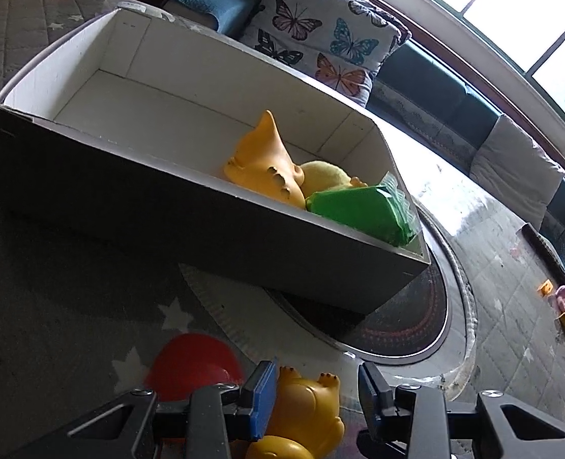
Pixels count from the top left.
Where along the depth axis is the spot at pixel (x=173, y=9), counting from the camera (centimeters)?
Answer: 106.2
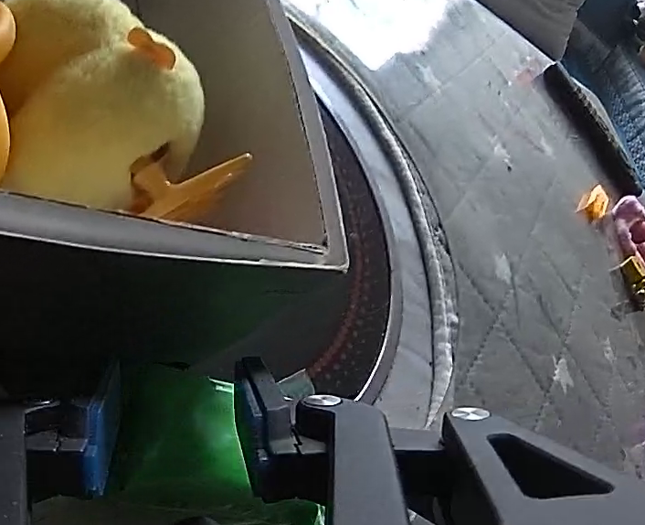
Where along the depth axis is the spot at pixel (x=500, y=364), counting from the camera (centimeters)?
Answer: 33.1
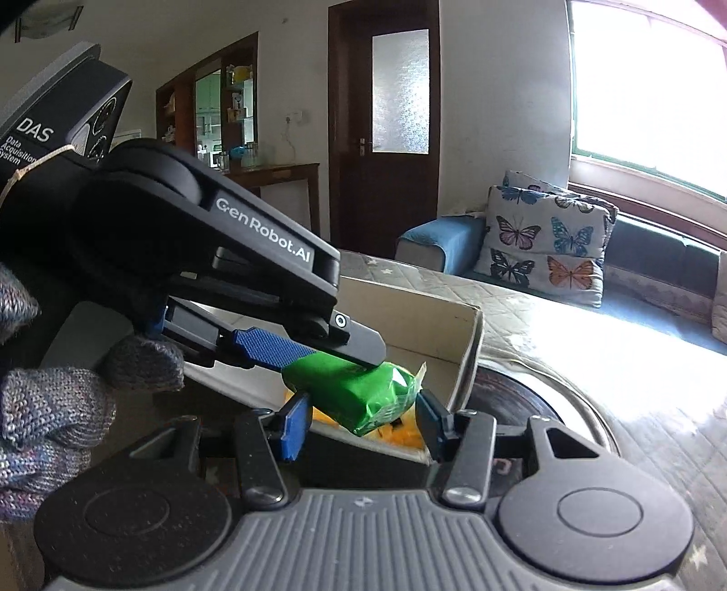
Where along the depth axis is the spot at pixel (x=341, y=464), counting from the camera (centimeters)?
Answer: 20.2
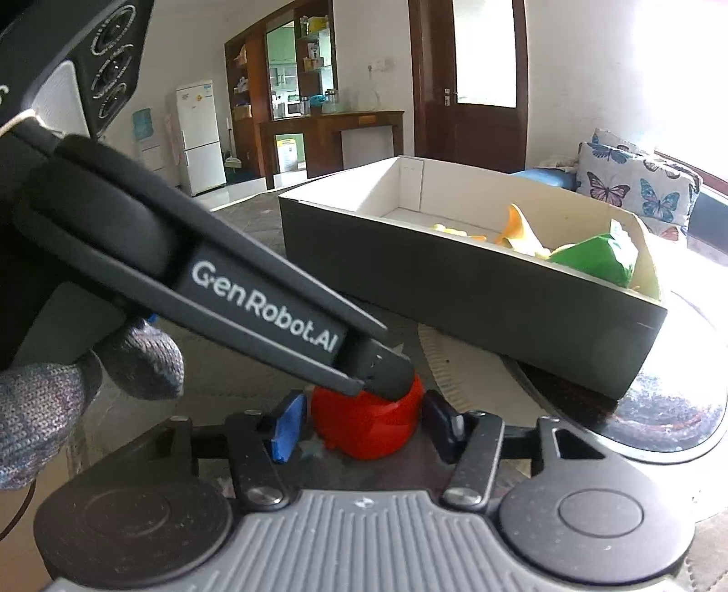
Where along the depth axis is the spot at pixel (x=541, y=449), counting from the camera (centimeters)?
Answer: 7.0
